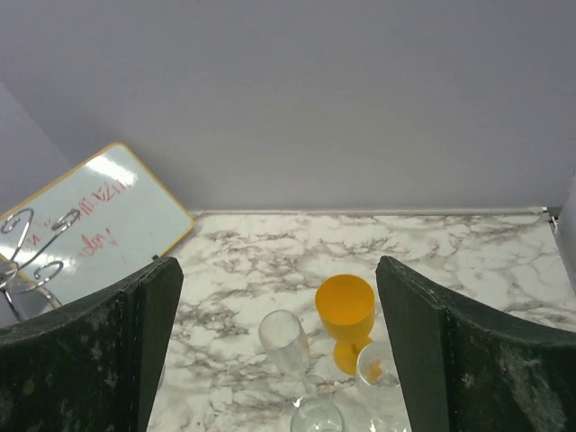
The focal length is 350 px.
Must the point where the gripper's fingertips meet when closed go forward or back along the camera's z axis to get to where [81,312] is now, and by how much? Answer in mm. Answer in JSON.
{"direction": "back", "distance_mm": 64}

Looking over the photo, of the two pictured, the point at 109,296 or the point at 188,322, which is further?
the point at 188,322

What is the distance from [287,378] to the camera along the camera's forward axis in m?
0.59

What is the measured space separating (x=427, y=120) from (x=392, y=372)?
452 mm

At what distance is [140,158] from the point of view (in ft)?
2.94

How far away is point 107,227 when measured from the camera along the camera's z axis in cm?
80.9

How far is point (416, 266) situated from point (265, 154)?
0.40 m

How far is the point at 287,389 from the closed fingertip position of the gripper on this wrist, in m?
0.51

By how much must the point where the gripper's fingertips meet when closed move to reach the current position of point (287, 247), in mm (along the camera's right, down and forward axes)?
(-2, 46, 666)

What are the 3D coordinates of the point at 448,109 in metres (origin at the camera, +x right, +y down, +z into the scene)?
(0.286, -0.198, 0.635)

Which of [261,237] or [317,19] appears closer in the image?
[317,19]

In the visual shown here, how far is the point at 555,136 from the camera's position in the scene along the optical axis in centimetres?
62.8

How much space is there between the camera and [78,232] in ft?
2.56

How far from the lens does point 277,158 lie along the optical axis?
80.3cm

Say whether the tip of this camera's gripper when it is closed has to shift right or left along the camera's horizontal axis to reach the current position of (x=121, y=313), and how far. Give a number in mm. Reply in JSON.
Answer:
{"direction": "left", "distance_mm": 41}

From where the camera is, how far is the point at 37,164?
2.923ft

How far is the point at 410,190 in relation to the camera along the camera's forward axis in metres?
0.79

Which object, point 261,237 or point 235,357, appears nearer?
point 235,357

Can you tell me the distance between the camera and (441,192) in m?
0.77

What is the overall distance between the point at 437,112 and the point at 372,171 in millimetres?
183

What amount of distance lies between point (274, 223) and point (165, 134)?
1.091ft

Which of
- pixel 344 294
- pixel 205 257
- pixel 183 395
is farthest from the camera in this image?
pixel 205 257

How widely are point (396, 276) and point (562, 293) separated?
644mm

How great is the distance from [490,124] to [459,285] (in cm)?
30.0

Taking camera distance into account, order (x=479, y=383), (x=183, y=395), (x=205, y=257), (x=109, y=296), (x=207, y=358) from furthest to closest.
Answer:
(x=205, y=257), (x=207, y=358), (x=183, y=395), (x=109, y=296), (x=479, y=383)

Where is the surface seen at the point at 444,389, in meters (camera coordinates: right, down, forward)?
(0.036, 0.040, 0.082)

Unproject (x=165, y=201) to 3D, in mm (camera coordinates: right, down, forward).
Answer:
(-315, -44, 882)
